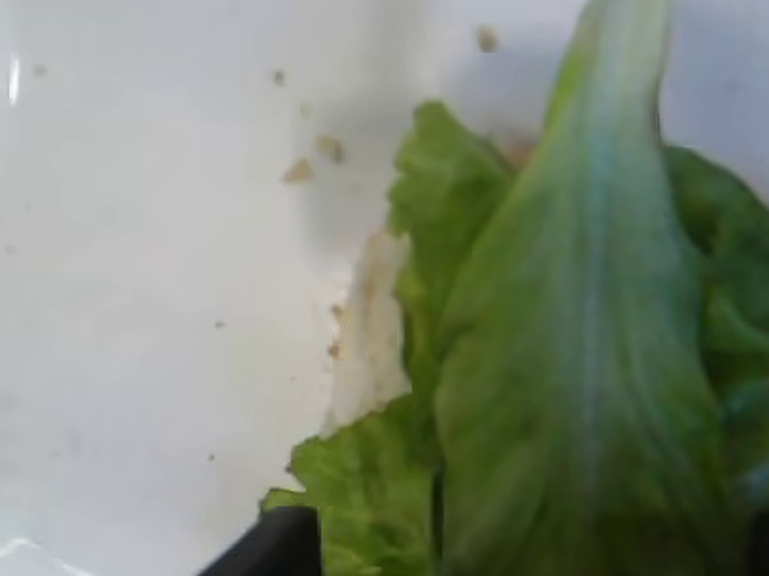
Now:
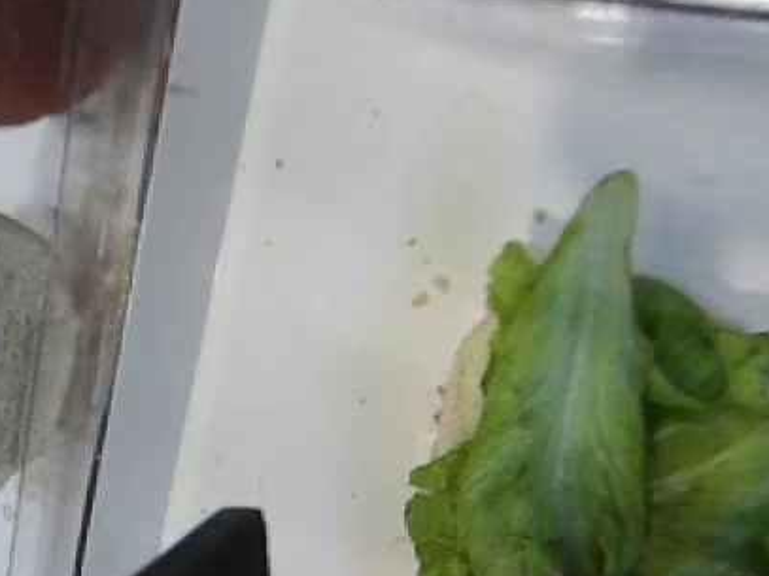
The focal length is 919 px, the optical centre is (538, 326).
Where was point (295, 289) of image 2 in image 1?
[93, 152]
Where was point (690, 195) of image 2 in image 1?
[747, 4]
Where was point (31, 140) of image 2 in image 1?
out of view
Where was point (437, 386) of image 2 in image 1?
[330, 305]
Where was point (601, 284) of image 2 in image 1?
[615, 161]
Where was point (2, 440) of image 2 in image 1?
out of view
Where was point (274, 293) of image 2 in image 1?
[60, 158]
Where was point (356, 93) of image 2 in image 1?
out of view
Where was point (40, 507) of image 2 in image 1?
out of view
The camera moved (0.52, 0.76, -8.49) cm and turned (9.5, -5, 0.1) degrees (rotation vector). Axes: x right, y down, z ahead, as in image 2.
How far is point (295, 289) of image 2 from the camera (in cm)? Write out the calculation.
Same point in image 1: (93, 152)
Lens distortion: small
Corrected for the turn = (93, 152) rotated by (-9.5, 5, -0.1) degrees = (195, 311)
Shift in x = 195 − 295 = -100 px
Pixels from centre = 195 − 538 = -343 px
Depth = (focal length × move right − pixels from centre × move ahead) / shift = (919 × 0.52 − (-343) × (-8.49)) / (-100) = (477.88 − 2912.07) / (-100) = -2434.19 / (-100) = 24.3 cm
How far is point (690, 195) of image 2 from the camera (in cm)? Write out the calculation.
Same point in image 1: (747, 4)
Lens distortion: small
Corrected for the turn = (747, 4) rotated by (-9.5, 5, -0.1) degrees = (822, 161)
Shift in x = 822 − 690 = 132 px
Pixels from centre = 822 − 538 = 284 px
Depth = (focal length × move right − pixels from centre × move ahead) / shift = (919 × 0.52 − 284 × (-8.49)) / 132 = (477.88 − (-2411.16)) / 132 = 2889.04 / 132 = 21.9 cm
